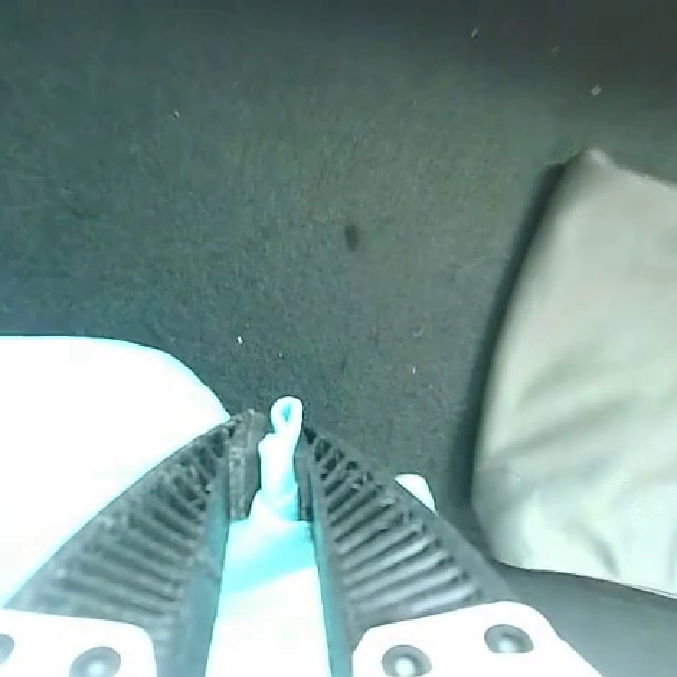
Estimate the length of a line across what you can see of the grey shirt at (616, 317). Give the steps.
Physical size ≈ 16.0 cm
Edges: (616, 166), (616, 581)
Size in the image = 581 - 166 = 415 px
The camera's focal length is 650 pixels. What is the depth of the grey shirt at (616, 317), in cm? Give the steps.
Depth = focal length × physical size / size in the image = 650 × 16.0 / 415 = 25.1 cm
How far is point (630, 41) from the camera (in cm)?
26.6
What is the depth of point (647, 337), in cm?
26.0
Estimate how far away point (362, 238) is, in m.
0.27
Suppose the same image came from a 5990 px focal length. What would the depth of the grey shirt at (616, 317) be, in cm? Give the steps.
Depth = focal length × physical size / size in the image = 5990 × 16.0 / 415 = 230.9 cm
